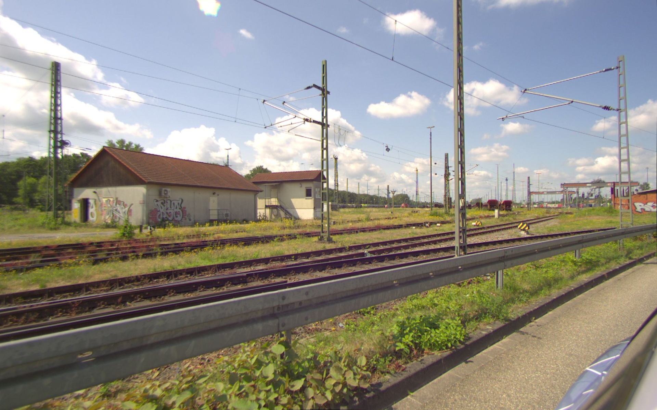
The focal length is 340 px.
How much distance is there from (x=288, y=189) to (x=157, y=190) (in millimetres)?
18591

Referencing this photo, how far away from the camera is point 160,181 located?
88.9 feet

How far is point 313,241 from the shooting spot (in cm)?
1634

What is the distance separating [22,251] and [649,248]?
21235 millimetres

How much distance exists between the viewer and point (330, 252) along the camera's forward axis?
12.7 meters

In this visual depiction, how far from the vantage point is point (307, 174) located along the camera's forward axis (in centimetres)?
4352

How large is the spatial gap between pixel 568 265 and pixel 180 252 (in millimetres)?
11850

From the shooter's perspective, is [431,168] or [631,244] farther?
[431,168]

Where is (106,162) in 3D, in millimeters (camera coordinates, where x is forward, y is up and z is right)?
(28482, 3126, -18219)

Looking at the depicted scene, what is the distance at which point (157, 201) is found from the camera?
90.7 feet

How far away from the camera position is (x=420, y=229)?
2505 cm

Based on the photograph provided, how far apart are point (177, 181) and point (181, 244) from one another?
16380mm

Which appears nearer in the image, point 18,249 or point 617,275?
point 617,275

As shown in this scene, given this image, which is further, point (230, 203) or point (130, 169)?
point (230, 203)

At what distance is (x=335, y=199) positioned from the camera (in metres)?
76.8

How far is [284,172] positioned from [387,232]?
1026 inches

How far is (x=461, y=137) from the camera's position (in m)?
8.63

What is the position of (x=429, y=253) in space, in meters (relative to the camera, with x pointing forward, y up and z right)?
(12.59, -1.87, 3.90)

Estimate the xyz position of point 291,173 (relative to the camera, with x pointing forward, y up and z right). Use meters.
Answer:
(44.75, 3.47, -4.35)

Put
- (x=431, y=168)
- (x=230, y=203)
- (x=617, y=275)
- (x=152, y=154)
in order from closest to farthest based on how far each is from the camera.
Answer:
1. (x=617, y=275)
2. (x=152, y=154)
3. (x=230, y=203)
4. (x=431, y=168)

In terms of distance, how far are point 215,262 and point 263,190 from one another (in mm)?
35124

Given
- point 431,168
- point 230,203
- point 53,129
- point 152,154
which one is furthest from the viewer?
point 431,168

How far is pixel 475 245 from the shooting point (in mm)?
14508
